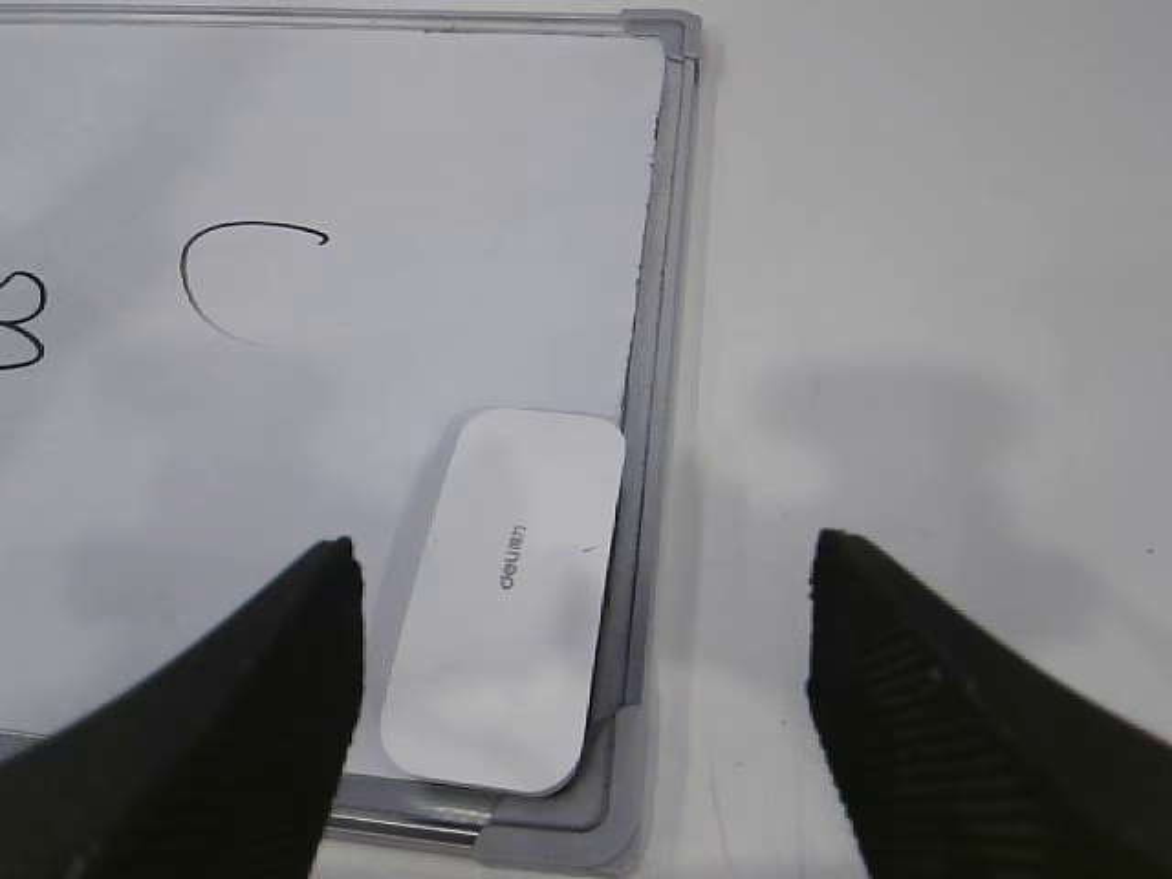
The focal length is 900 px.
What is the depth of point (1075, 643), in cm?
30.6
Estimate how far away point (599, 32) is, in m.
0.517
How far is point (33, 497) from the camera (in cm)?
35.6
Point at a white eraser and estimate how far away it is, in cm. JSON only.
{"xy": [506, 597], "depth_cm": 28.6}
